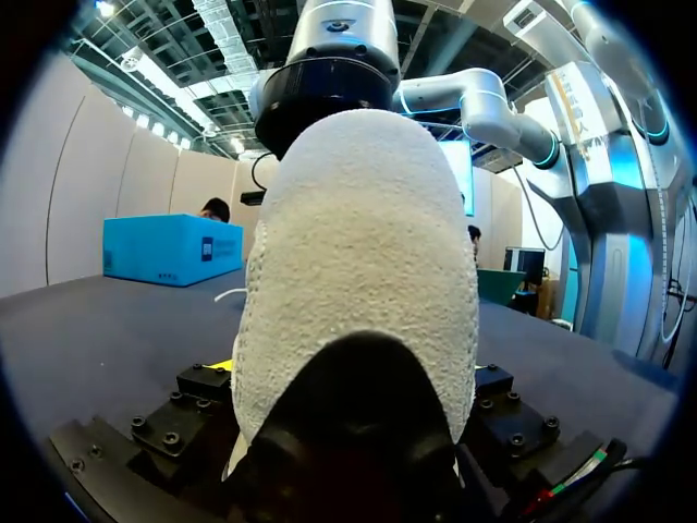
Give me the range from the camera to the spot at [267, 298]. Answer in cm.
Depth: 6.2 cm.
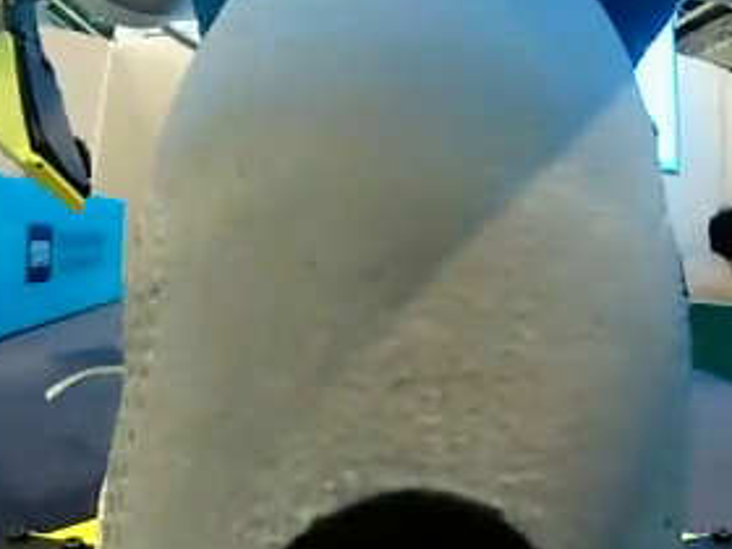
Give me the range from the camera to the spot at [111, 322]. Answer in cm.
Depth: 54.0 cm.
